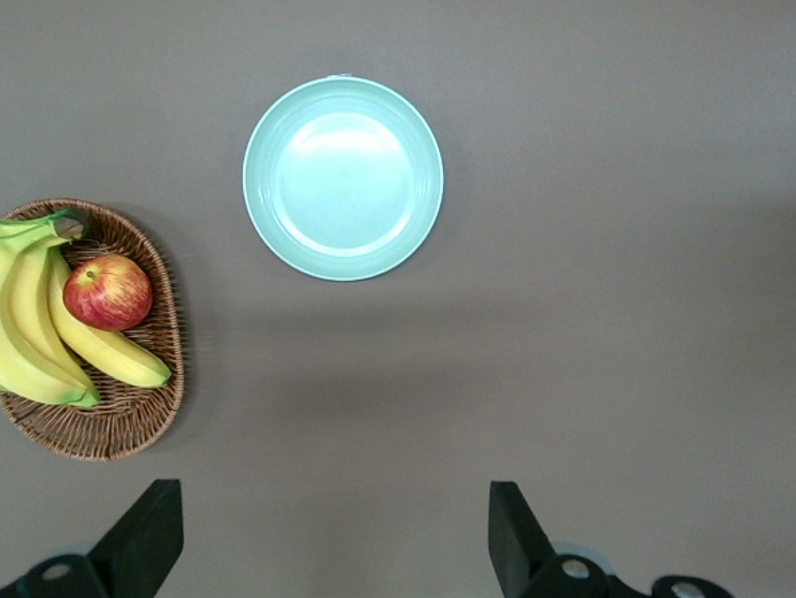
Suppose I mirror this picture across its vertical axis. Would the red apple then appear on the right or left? right
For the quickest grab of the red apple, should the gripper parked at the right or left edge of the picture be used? left
